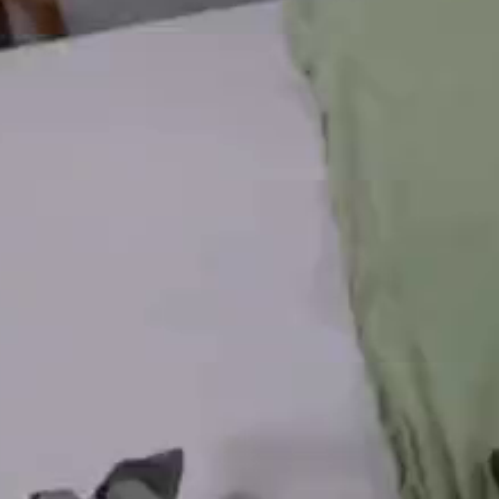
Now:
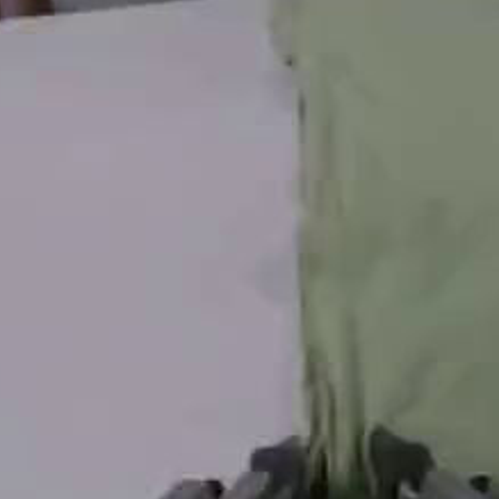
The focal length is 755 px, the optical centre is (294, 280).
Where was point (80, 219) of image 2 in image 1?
[114, 251]
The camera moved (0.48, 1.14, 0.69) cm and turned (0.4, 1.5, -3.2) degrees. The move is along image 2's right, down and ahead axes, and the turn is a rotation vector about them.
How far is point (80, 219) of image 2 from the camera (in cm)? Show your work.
In image 1: (114, 251)
Lens distortion: small
Corrected for the turn = (114, 251) rotated by (-0.4, -1.5, 3.2) degrees = (95, 245)
Disparity in y = 245 - 219 = 26 px
Pixels from centre = 245 - 280 = -35 px
Depth = (focal length * move down - pixels from centre * move ahead) / disparity = (755 * 1.14 - (-35) * 0.69) / 26 = (860.7 - (-24.15)) / 26 = 884.85 / 26 = 34.0 cm
